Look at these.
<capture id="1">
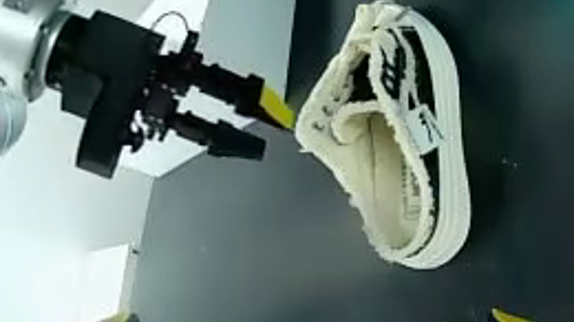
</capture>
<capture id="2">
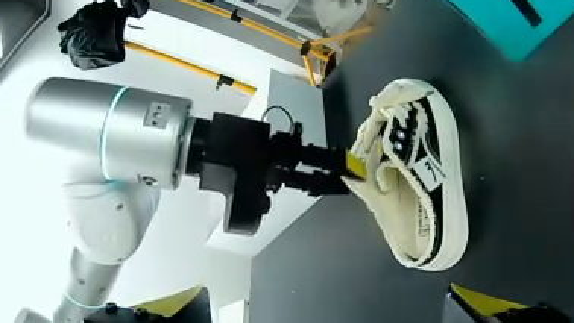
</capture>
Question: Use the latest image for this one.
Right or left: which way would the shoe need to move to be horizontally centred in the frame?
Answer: left

